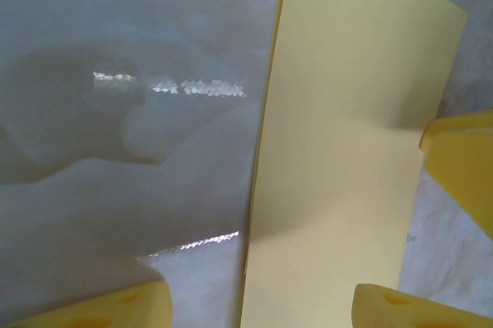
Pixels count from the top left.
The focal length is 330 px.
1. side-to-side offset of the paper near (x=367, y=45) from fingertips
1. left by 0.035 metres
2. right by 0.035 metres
2
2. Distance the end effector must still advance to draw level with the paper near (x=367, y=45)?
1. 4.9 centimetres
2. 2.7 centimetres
1
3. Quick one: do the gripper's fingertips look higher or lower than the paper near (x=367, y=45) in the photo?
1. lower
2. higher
1
